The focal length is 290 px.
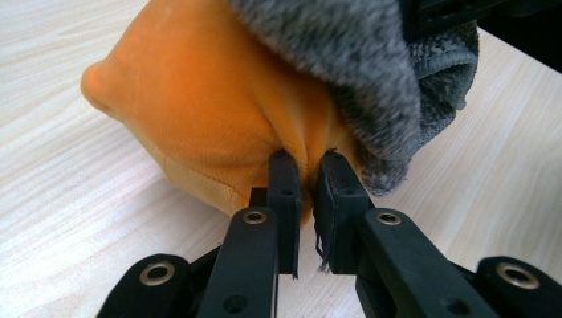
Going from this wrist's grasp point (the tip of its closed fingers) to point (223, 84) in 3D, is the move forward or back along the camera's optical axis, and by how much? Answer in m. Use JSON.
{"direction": "back", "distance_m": 0.020}

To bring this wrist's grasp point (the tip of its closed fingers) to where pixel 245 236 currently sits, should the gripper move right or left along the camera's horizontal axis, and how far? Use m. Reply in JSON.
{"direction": "left", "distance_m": 0.017}

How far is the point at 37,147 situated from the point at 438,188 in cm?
27.5

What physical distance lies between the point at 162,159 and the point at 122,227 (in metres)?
0.06

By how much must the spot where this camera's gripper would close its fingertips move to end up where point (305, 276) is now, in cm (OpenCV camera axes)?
(0.4, 6.0, 5.1)

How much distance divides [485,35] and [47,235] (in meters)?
0.50

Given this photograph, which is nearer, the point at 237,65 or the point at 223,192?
the point at 237,65

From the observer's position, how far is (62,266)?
0.14 meters

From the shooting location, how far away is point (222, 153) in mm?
101

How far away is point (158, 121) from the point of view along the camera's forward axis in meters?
0.10

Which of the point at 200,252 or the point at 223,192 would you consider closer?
the point at 223,192

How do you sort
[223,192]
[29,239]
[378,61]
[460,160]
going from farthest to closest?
1. [460,160]
2. [29,239]
3. [223,192]
4. [378,61]

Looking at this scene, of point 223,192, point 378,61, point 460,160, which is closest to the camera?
point 378,61

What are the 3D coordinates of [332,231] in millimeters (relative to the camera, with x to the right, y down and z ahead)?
(14, 19, 77)

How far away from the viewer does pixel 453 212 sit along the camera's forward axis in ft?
0.69

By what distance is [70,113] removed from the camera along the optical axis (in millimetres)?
194

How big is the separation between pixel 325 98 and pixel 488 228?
0.625 feet

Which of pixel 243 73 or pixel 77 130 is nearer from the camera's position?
pixel 243 73

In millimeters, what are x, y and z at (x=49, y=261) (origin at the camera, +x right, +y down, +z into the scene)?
(-117, 52, 144)

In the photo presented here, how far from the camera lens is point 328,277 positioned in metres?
0.17

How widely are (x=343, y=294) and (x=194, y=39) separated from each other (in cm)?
15.0

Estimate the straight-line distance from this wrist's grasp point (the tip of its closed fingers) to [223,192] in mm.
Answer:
33

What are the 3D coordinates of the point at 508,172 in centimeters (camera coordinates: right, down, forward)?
(19.4, 1.2, 24.3)

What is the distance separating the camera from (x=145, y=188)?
17.5 centimetres

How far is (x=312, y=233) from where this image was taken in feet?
0.59

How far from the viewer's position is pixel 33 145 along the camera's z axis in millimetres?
177

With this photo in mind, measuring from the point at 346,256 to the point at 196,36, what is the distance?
7.9 centimetres
